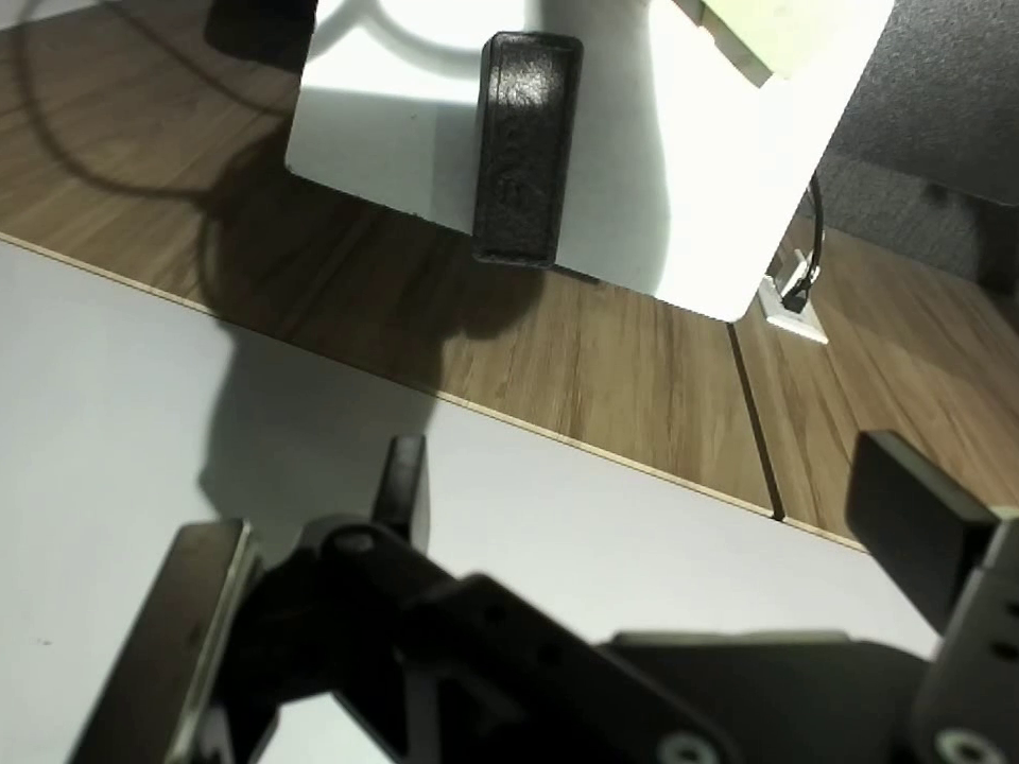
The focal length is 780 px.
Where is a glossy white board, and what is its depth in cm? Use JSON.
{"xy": [90, 383], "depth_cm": 51.8}
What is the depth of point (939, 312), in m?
1.181
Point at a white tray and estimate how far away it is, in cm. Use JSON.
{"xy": [616, 202], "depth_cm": 46.6}
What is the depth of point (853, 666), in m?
0.091
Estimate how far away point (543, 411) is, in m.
0.663
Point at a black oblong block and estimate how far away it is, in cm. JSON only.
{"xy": [529, 150], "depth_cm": 45.4}
